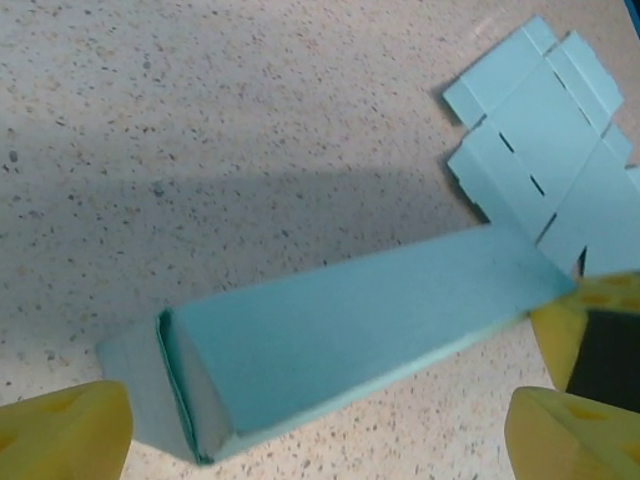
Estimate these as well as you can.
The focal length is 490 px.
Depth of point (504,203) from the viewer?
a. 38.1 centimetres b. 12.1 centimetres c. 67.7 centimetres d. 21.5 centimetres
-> a
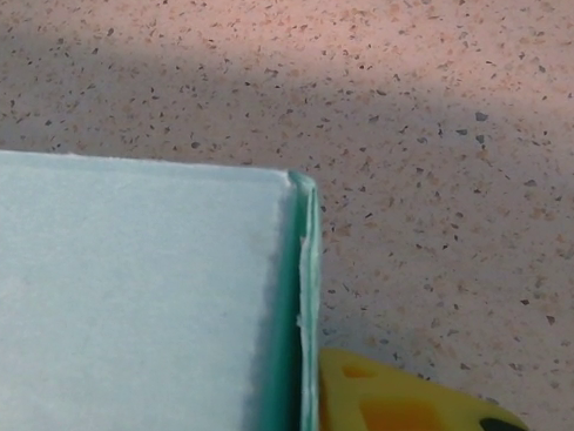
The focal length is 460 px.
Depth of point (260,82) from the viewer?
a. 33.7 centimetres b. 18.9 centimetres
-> b
